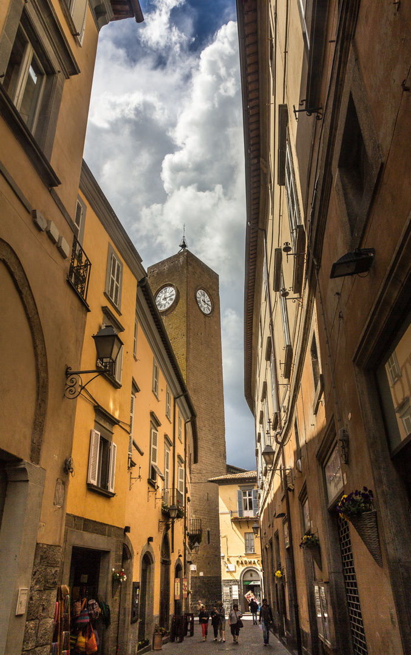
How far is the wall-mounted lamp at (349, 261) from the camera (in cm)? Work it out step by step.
Edges: (331, 266), (373, 257)
Physical size ≈ 33.2 cm
Apparent size = √((373 − 331)² + (266 − 257)²) = 43 px
Focal length ≈ 470 px
Depth = focal length × physical size ÷ apparent size = 470 × 33.2 ÷ 43 = 362.9 cm
